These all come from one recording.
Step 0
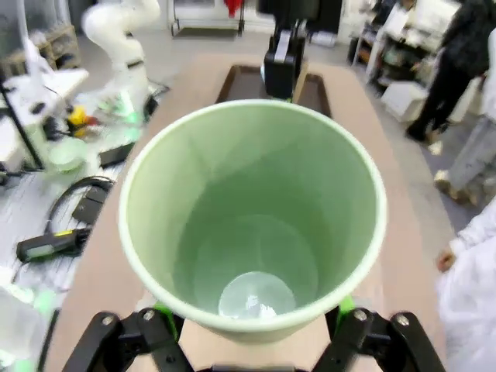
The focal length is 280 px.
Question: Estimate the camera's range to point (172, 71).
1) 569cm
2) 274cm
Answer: 2) 274cm

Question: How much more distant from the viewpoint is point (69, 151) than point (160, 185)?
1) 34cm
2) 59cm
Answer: 2) 59cm

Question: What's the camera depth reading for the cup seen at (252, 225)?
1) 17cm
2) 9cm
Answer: 1) 17cm

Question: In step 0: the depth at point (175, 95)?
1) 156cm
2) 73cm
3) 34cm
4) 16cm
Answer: 2) 73cm

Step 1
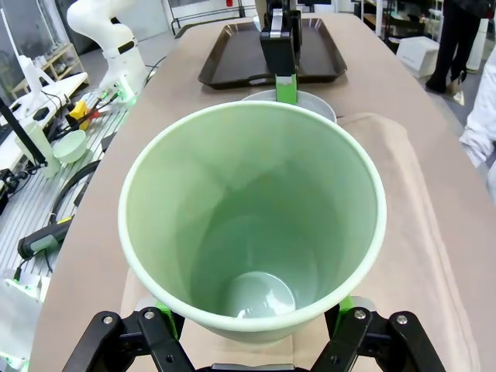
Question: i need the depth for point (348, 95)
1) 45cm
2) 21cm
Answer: 1) 45cm

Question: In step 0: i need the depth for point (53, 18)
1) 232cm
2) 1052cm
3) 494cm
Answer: 1) 232cm

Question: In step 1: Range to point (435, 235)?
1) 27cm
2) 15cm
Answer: 1) 27cm

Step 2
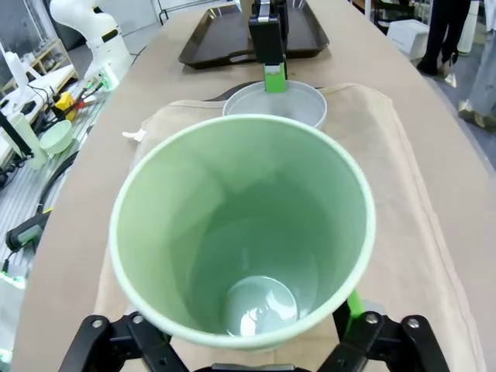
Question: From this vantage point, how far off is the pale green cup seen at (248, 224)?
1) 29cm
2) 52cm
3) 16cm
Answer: 3) 16cm

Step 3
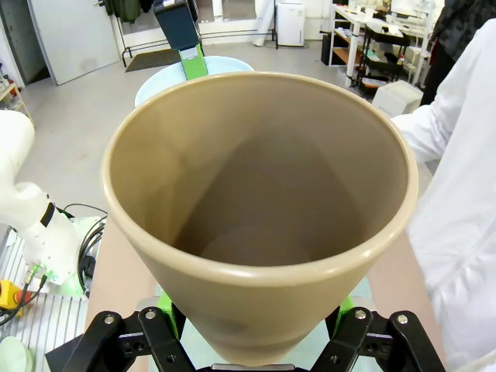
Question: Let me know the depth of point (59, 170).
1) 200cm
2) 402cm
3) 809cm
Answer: 1) 200cm

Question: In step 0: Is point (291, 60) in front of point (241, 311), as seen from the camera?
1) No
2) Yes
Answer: 1) No

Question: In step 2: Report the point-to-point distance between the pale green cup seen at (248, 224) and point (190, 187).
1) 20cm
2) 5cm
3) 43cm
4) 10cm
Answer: 2) 5cm

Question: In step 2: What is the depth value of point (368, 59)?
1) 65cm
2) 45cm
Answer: 2) 45cm

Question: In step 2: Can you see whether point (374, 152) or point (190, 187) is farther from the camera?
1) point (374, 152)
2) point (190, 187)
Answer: 1) point (374, 152)

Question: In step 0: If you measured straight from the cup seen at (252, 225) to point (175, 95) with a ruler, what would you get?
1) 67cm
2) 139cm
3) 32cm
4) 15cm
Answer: 1) 67cm

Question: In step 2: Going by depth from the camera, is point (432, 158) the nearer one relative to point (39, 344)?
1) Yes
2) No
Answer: 2) No

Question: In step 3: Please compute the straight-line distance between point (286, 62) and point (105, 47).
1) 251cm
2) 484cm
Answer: 1) 251cm

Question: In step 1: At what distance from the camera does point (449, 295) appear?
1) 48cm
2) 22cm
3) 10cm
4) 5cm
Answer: 2) 22cm

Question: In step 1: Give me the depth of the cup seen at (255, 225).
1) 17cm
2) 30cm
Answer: 1) 17cm

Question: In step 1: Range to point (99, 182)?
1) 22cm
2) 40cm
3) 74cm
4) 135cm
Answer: 2) 40cm

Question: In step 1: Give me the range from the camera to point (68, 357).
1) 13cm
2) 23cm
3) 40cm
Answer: 2) 23cm

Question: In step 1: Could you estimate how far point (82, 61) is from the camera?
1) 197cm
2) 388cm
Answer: 2) 388cm

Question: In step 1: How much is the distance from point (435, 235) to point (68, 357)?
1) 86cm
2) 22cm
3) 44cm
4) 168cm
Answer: 3) 44cm

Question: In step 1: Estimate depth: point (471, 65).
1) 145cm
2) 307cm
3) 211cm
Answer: 3) 211cm

